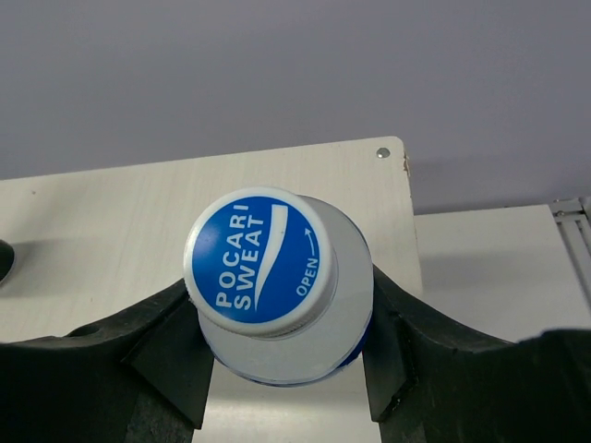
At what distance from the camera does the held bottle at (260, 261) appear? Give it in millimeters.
Close to 67 millimeters.
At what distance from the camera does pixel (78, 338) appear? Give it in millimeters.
Close to 65 millimeters.
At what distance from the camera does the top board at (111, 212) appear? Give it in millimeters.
Close to 361 millimeters.
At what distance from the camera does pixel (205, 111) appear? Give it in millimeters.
Close to 469 millimeters.
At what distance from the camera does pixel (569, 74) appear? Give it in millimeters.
Close to 414 millimeters.
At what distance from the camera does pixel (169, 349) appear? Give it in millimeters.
Close to 85 millimeters.
